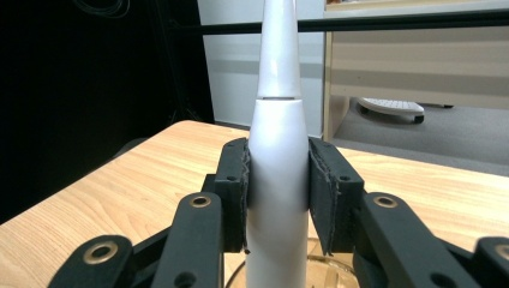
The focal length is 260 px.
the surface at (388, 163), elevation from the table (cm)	0.0
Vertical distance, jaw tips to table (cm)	14.6
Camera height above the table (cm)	20.7
